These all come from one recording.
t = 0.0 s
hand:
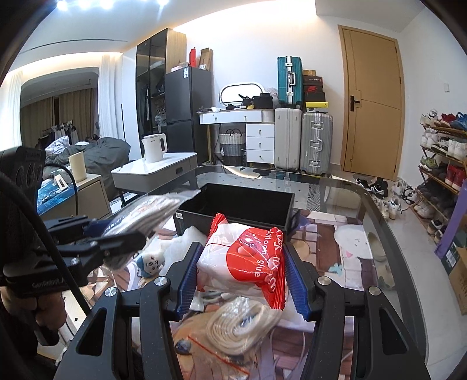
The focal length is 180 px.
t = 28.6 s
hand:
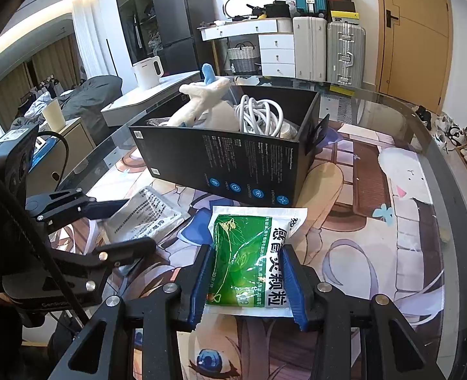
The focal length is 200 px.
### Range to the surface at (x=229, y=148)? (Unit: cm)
14

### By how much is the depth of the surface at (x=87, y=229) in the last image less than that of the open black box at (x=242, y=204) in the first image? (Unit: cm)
15

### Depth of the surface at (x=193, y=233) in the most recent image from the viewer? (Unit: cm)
17

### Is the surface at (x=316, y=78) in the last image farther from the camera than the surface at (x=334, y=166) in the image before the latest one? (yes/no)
no

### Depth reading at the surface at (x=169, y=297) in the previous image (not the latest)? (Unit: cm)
7

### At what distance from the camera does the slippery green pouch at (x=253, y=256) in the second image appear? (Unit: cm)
11

